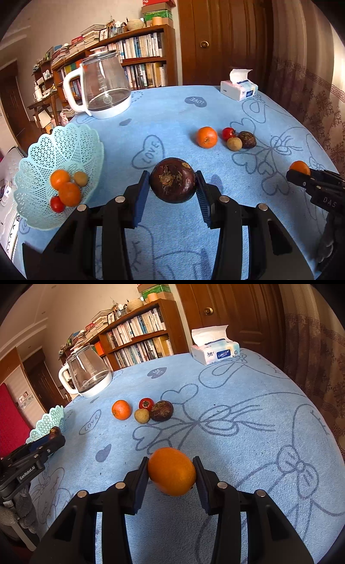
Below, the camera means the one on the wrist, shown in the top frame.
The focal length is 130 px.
Before I do anything, I need to know how wide the dark fruit near x=172, y=179 is.
[a] 2.2 centimetres [b] 7.3 centimetres [c] 1.2 centimetres [d] 4.0 centimetres
=> d
What's the distance to the dark fruit near x=172, y=179 from the camera position?
[a] 10.6 centimetres [b] 14.8 centimetres [c] 29.0 centimetres [d] 20.7 centimetres
=> a
